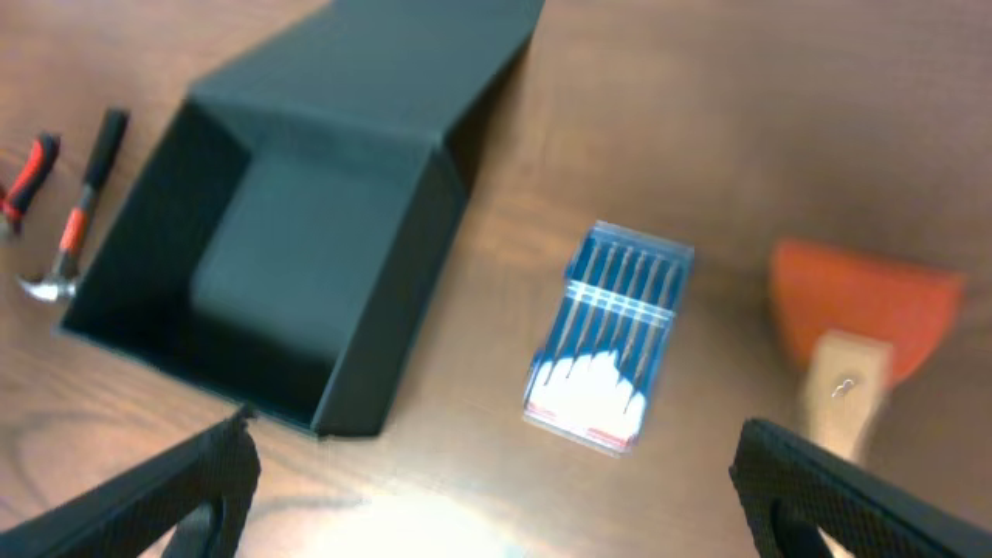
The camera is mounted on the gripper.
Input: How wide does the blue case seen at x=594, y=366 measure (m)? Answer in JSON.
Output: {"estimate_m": 0.070}
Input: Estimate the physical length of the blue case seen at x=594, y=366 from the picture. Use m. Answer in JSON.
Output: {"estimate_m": 0.141}
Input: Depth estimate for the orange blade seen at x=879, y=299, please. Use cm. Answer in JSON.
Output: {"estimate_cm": 29.2}
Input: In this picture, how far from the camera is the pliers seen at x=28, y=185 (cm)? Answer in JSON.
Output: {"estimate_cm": 44.7}
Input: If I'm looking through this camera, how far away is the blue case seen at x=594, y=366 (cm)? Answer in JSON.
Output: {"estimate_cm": 32.2}
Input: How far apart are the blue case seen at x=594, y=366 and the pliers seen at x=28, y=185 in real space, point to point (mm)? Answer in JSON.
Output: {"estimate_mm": 517}
